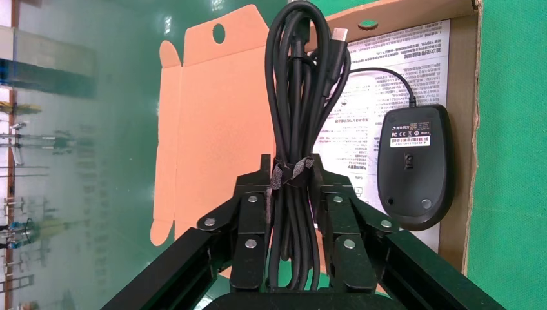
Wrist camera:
Q: i need the depth for the surface at (x=506, y=223)
A: 20.9 centimetres
Q: So is the printed instruction sheet at (x=374, y=84) further from the camera than 10 centimetres, would you say?
A: yes
Q: closest to cam between the surface at (x=484, y=227) and the surface at (x=366, y=141)?
A: the surface at (x=484, y=227)
Q: For this image, determine the depth of the surface at (x=361, y=156).
A: 27.5 centimetres
Q: need distance the surface at (x=398, y=290) to the printed instruction sheet at (x=374, y=84)
A: 21.3 centimetres
